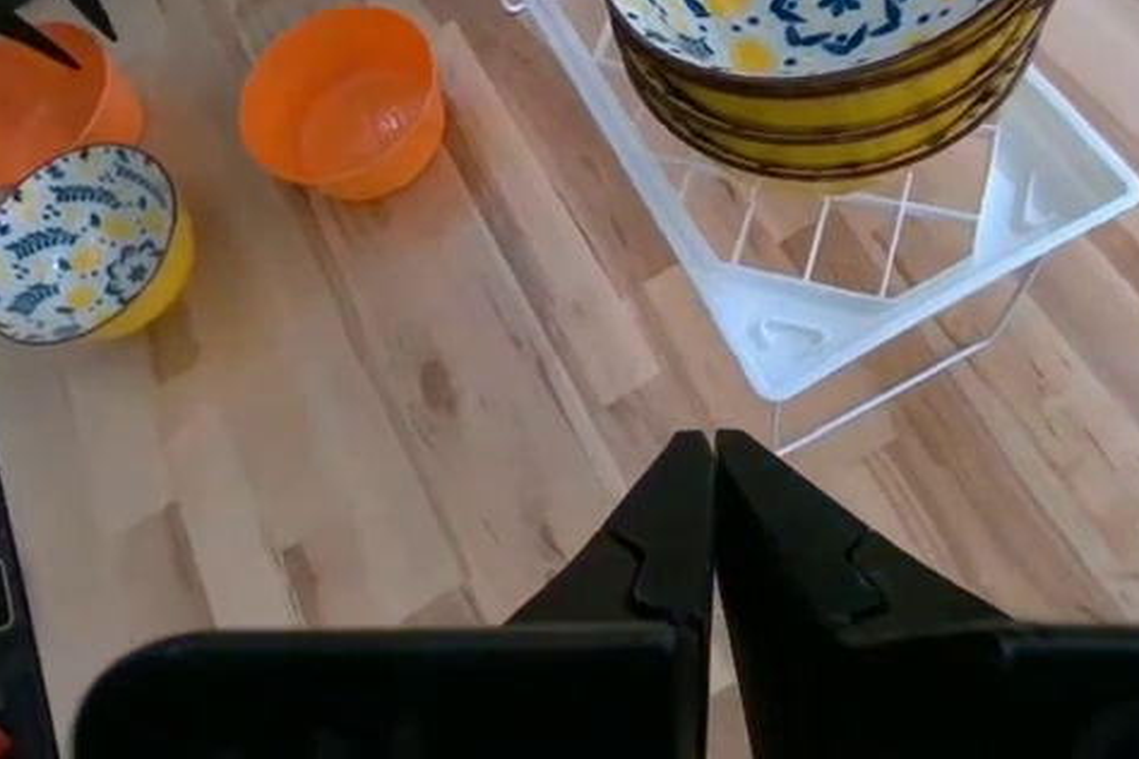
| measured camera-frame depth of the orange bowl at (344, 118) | 48cm |
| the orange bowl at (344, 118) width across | 12cm |
